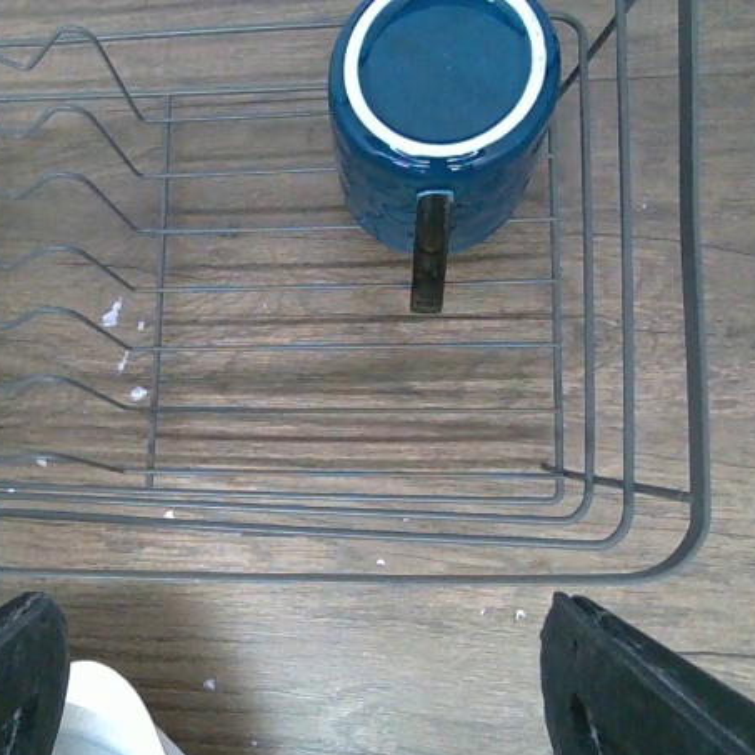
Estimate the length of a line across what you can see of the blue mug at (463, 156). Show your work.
Real size: about 7.3 cm
Edge pixels: (337, 156), (535, 156)
Apparent size = 535 - 337 = 198 px
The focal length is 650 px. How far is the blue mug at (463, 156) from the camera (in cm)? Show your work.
Depth = focal length * real size / apparent size = 650 * 7.3 / 198 = 24.0 cm
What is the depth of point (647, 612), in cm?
30.2
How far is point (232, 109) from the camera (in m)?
0.352
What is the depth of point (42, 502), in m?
0.343
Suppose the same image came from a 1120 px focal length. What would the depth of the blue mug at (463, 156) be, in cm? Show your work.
Depth = focal length * real size / apparent size = 1120 * 7.3 / 198 = 41.3 cm
